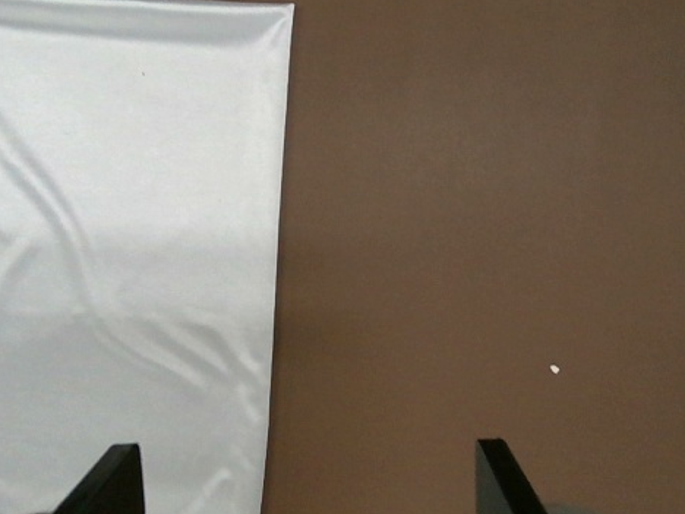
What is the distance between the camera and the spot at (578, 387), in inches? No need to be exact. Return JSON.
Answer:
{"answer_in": 24}
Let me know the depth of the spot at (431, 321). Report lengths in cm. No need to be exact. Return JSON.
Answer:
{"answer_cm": 60}
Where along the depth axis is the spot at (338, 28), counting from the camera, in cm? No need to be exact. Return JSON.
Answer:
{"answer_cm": 56}
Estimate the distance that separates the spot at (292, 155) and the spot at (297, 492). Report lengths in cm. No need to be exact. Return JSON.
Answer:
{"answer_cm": 36}
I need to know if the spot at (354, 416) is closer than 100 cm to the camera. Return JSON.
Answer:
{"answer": true}
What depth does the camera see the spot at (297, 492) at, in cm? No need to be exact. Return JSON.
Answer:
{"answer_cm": 62}
